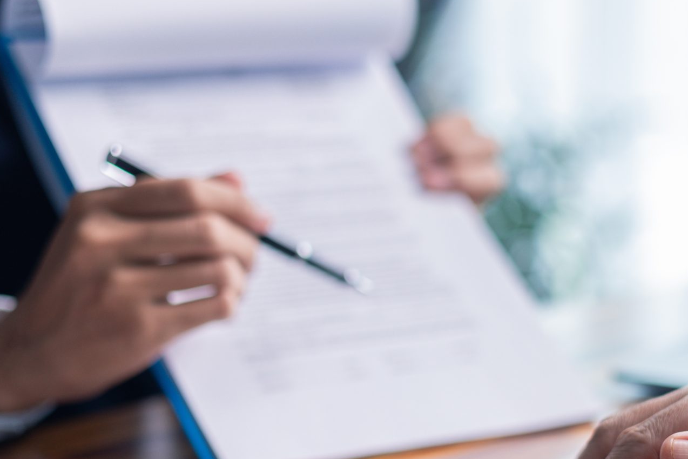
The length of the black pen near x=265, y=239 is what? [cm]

13.9 centimetres

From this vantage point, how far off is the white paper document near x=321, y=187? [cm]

83.9 centimetres

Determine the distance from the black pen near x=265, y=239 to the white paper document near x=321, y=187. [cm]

7.8 centimetres

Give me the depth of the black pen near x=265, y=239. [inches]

30.3 inches

